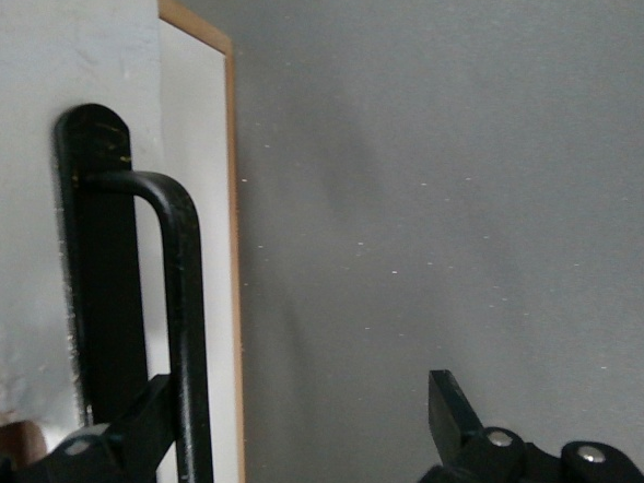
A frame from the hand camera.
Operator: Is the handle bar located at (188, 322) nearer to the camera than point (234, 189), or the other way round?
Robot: the handle bar located at (188, 322)
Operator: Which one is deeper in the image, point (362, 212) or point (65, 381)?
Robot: point (362, 212)
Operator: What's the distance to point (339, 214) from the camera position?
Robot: 283 millimetres
